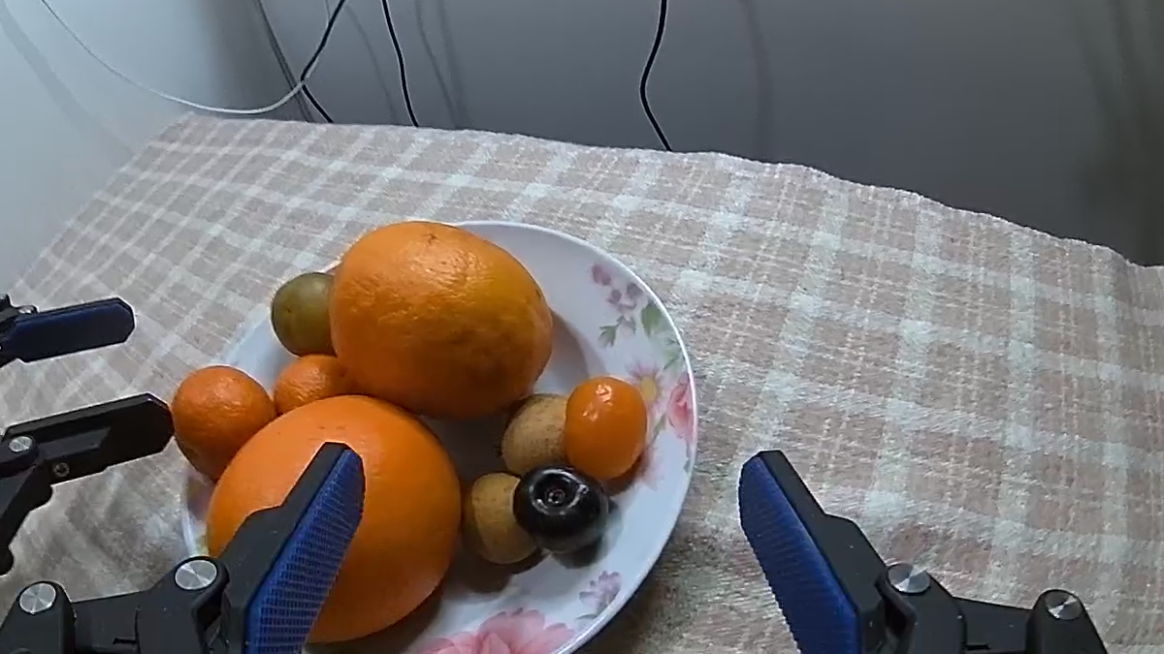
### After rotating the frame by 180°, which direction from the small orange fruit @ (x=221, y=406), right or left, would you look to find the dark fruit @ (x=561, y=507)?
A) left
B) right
A

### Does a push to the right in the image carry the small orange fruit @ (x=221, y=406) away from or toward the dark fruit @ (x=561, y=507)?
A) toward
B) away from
A

